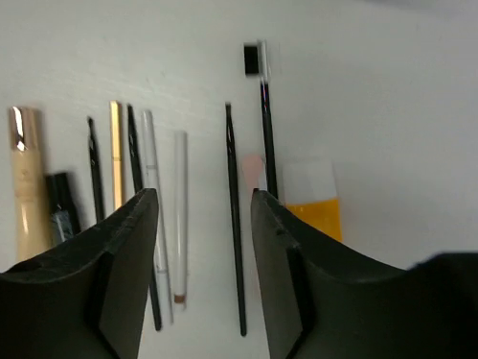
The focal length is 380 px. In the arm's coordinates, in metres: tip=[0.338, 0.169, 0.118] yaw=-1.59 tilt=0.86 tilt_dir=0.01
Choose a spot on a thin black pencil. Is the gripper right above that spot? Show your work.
Thin black pencil: at (232, 165)
Where the gripper would land: (211, 174)
Offset right in the picture ≈ 0.015 m
Offset up in the picture ≈ 0.007 m
Picture right, in the arm's axes = (cos(yaw), sin(yaw)) = (cos(-1.59), sin(-1.59)) = (-0.019, -1.000)
Picture up, in the arm's axes = (-sin(yaw), cos(yaw)) = (1.000, -0.019)
Move = offset right × picture right + offset up × picture up = 0.015 × (-0.019, -1.000) + 0.007 × (1.000, -0.019) = (0.007, -0.015) m
Target = tip + move = (0.338, 0.169) + (0.007, -0.015) = (0.345, 0.154) m
Length of the move = √(0.007² + (-0.015)²) = 0.017 m
Lined up (within 0.02 m)? 0.017 < 0.02, so yes
